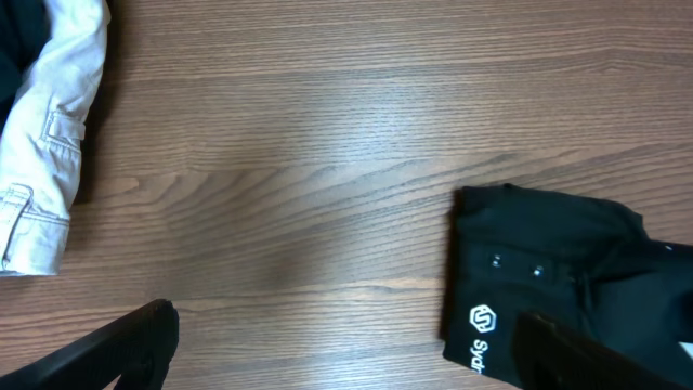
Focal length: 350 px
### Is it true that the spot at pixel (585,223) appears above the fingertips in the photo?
yes

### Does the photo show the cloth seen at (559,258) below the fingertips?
no

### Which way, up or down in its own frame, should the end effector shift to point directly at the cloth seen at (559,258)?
down

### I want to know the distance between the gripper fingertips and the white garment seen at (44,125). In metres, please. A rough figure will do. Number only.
0.26

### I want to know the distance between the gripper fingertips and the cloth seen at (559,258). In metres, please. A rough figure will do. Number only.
0.31

